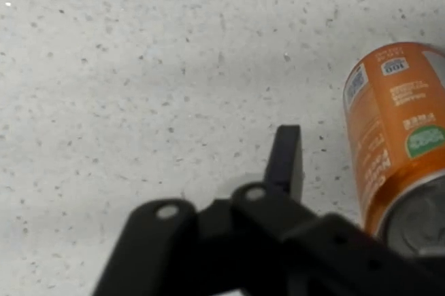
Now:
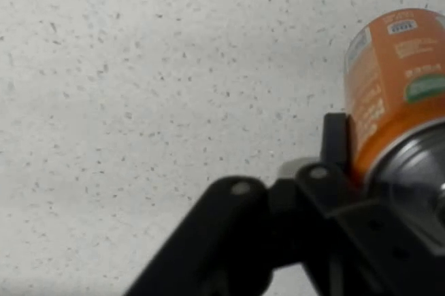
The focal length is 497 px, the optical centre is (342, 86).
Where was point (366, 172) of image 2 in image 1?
moved
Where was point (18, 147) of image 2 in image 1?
[225, 135]
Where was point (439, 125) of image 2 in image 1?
moved
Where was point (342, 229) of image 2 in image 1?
on the gripper
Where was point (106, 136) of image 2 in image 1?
[331, 104]
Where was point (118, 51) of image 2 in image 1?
out of view
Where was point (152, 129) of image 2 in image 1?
hidden
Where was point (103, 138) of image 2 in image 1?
[327, 106]
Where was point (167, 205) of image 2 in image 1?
hidden
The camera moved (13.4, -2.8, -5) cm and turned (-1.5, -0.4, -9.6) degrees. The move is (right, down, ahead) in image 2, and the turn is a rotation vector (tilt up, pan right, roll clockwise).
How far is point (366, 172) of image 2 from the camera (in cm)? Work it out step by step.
Same point in image 1: it moved, so can't triangulate
Depth ≈ 13.0 cm
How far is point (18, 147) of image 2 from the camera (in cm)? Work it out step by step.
Same point in image 1: (225, 135)
Lens distortion: small
Corrected for the turn = (225, 135) rotated by (1.5, 0.4, 9.6) degrees = (223, 102)
Disparity in x = 223 − 18 = 205 px
Pixels from centre = 223 − 342 = -119 px
Depth = (focal length × move right − pixels from centre × move ahead) ÷ disparity = (497 × 13.4 − (-119) × (-5)) ÷ 205 = (6659.8 − 595) ÷ 205 = 6064.8 ÷ 205 = 29.6 cm
